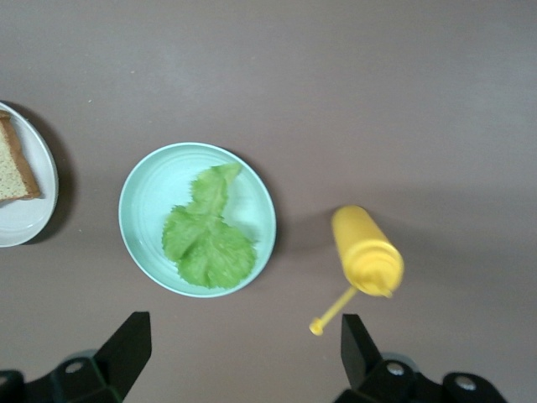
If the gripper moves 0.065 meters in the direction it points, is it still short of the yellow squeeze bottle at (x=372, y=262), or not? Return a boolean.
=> True
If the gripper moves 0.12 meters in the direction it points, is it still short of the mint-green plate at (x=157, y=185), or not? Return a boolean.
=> True
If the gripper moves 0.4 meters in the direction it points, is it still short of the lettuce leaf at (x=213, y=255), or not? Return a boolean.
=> False
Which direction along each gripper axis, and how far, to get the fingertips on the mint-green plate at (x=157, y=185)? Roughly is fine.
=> Left: 5 inches, then up: 2 inches, then forward: 10 inches.
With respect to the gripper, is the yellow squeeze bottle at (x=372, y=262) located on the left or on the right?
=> Right.
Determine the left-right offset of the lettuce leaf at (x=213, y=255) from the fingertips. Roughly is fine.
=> Left: 2 inches.
